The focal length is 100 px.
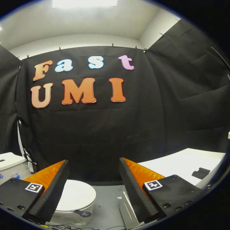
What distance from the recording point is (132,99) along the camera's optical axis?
4.005ft

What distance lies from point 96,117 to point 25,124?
1.04 metres

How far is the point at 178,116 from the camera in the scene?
1117 mm

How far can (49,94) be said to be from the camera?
3.580 ft

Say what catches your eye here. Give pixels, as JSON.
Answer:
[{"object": "white ceramic toilet", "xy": [75, 199]}, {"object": "bright ceiling light panel", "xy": [84, 3]}]

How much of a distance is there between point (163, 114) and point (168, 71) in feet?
2.20

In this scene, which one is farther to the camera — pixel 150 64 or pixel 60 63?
pixel 150 64

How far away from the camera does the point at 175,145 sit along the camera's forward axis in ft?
3.73

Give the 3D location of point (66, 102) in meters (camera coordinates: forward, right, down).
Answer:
(1.108, -0.547, -0.165)

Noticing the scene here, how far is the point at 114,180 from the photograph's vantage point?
1.17 meters

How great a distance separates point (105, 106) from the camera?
1.17 metres

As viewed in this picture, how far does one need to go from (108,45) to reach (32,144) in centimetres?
212.7

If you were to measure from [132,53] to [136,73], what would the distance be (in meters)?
0.44

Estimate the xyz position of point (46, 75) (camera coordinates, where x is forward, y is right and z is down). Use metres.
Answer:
(1.118, -0.910, -0.656)

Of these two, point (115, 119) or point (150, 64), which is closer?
point (115, 119)

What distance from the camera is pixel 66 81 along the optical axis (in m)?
1.12

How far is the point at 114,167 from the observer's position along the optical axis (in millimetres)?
1160
